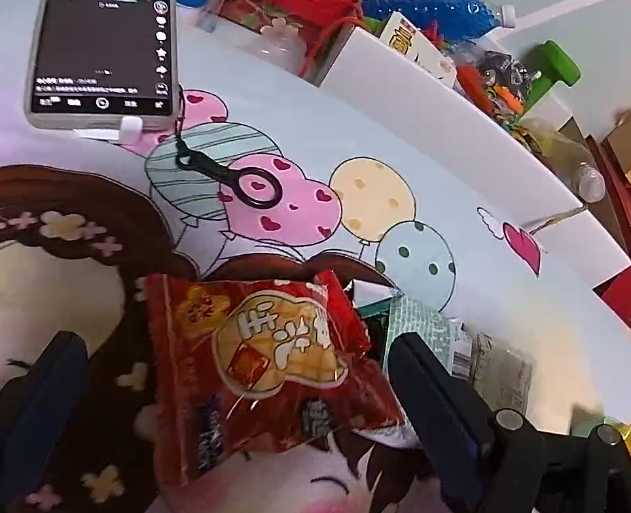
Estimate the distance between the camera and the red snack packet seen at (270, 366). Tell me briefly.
It's 11.8 cm away.
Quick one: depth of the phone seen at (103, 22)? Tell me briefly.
Roughly 16.2 cm.
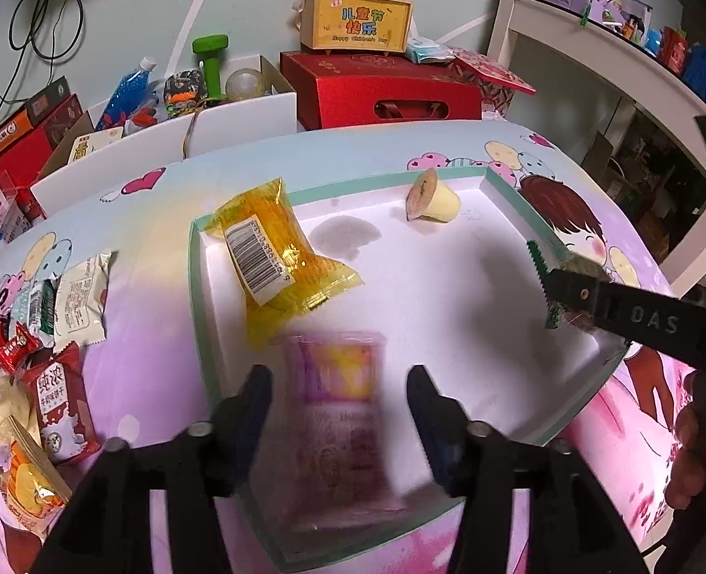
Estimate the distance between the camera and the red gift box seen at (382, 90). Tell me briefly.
It's 40.6 cm away.
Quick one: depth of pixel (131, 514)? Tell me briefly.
Roughly 4.1 cm.
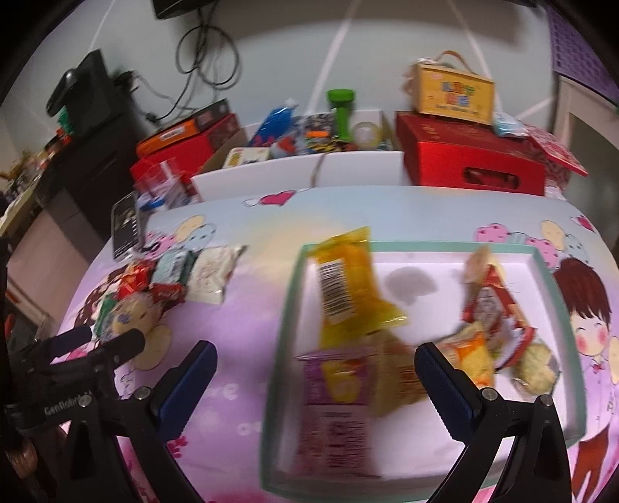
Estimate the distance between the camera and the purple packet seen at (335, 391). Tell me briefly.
It's 14.8 cm away.
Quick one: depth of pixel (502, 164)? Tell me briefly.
Roughly 32.9 cm.
